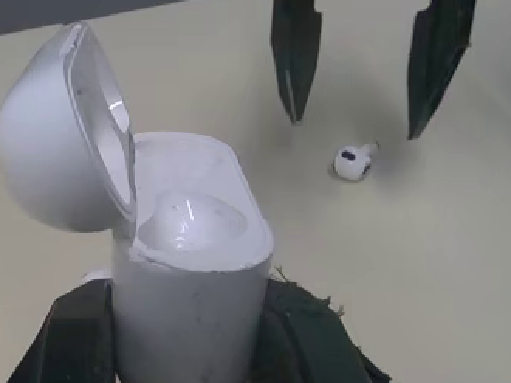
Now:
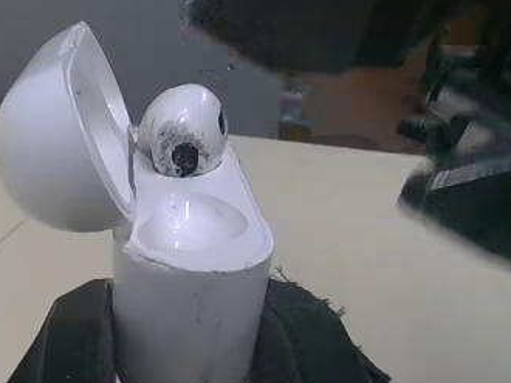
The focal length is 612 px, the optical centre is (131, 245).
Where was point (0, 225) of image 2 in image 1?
out of view
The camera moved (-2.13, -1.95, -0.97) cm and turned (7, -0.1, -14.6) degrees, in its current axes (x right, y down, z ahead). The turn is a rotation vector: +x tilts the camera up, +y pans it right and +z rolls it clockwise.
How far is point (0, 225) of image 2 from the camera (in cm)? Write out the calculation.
Match in image 1: out of view, so can't triangulate
Depth by eye ≈ 43.5 cm
